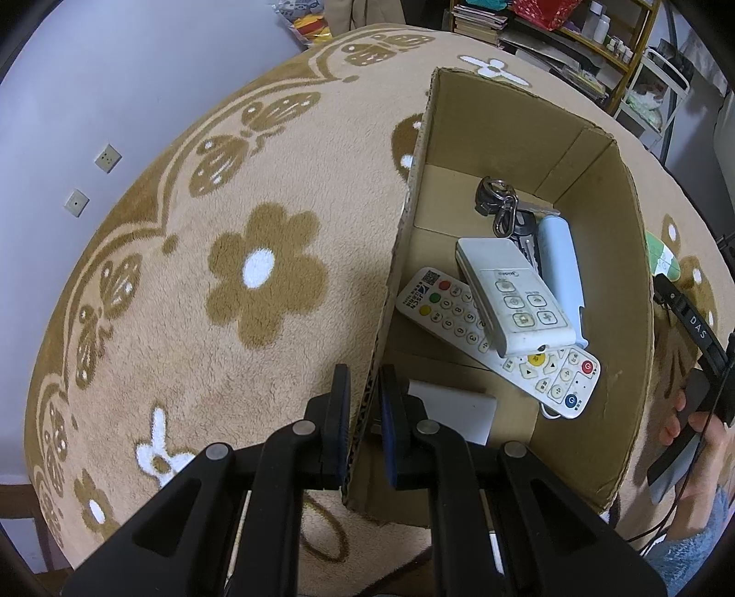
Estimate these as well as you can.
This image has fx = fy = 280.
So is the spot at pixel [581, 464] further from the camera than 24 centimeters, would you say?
No
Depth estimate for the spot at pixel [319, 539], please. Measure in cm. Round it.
Roughly 16 centimeters
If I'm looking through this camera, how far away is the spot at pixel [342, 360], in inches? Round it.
Roughly 8 inches
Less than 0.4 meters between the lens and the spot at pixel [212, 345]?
Yes
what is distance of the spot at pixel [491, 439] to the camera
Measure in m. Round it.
Roughly 0.17 meters
